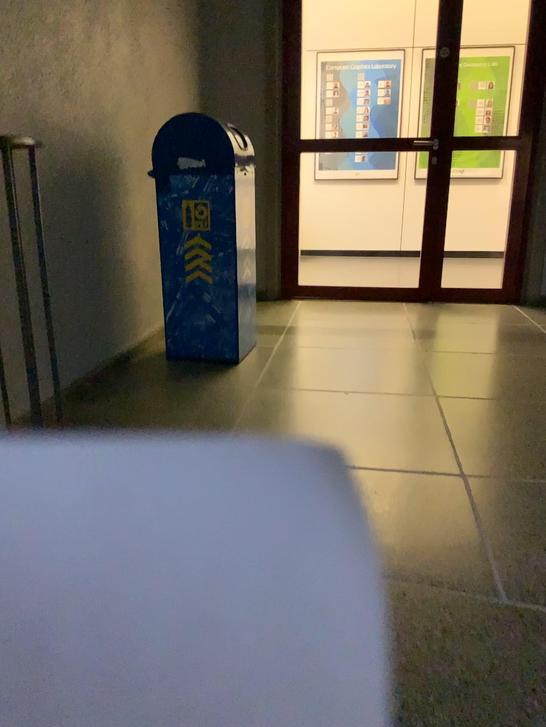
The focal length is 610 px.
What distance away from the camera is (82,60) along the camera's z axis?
91.9 inches

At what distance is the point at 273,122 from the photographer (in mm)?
4141

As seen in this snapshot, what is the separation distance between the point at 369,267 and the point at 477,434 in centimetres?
250

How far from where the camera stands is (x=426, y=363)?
283 cm

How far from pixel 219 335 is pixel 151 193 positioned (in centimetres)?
89

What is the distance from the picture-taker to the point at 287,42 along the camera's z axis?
4.00 m

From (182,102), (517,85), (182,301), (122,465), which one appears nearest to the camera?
(122,465)

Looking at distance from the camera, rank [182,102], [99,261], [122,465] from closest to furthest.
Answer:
[122,465], [99,261], [182,102]

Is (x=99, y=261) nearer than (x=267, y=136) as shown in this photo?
Yes

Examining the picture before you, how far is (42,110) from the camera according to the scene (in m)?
2.06

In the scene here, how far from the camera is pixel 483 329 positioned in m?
3.45

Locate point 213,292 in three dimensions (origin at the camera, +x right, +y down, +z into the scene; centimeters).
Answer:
(-27, -29, 277)

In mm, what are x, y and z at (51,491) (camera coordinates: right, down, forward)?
(-641, 395, 1763)

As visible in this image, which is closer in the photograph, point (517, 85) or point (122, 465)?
point (122, 465)

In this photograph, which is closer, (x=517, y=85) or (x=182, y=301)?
(x=182, y=301)

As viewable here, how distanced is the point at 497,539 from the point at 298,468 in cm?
58

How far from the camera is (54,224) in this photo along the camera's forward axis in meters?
2.12

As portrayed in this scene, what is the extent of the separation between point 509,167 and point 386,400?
2428 mm

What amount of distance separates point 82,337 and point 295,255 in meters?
2.22

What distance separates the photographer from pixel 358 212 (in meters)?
4.28

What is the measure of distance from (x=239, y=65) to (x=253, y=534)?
3.45 m

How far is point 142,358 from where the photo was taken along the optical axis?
293cm

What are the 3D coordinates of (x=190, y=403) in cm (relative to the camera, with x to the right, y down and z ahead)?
(-32, 19, 237)
